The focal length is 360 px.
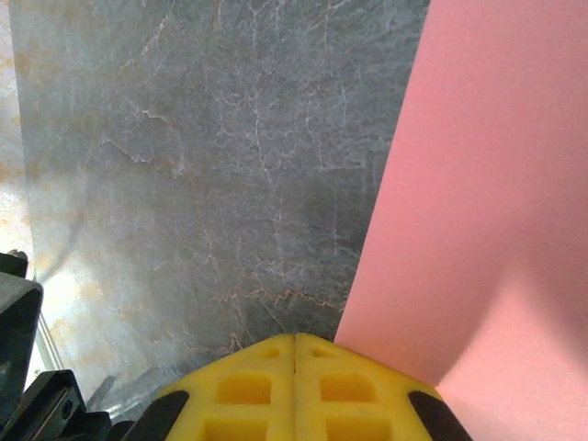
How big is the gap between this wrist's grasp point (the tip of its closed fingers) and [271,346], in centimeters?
1.4

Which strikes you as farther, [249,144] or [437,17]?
[249,144]

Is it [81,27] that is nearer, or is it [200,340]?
[200,340]

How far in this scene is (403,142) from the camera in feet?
0.222

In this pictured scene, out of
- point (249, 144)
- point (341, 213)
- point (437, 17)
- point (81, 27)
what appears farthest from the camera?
point (81, 27)

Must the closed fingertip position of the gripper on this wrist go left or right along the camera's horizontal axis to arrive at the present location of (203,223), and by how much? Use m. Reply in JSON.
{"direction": "left", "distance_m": 0.034}

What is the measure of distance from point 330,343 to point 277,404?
1.02 inches

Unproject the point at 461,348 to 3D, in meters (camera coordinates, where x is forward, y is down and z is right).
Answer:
(0.064, 0.024, 0.030)

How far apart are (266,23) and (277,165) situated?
0.119 feet

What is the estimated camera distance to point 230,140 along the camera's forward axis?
4.33 inches

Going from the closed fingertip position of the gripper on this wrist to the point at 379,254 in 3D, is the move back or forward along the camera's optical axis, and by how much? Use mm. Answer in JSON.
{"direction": "back", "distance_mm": 18}

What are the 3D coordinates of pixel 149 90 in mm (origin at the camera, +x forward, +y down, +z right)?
(148, -53, -62)

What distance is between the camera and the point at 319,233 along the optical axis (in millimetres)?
87

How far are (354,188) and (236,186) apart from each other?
45 millimetres

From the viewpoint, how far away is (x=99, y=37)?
0.184 m

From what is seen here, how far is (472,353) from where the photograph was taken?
0.063 metres

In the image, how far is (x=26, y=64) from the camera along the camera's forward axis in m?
0.342

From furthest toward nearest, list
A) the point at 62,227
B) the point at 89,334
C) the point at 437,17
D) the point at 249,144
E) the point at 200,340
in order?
the point at 62,227, the point at 89,334, the point at 200,340, the point at 249,144, the point at 437,17

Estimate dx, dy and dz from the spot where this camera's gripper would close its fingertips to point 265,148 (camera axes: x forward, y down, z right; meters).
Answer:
(0.005, -0.054, -0.009)

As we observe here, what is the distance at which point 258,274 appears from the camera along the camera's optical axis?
10.8 centimetres

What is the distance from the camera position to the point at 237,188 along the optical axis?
0.110 metres

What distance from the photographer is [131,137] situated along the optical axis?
0.168 m

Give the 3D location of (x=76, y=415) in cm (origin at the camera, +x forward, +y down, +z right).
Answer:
(13.7, 7.7, -8.5)

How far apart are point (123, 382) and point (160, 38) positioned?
0.682 feet

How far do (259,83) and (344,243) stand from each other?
0.162 ft

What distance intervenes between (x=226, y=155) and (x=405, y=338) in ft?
0.243

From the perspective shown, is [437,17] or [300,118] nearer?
[437,17]
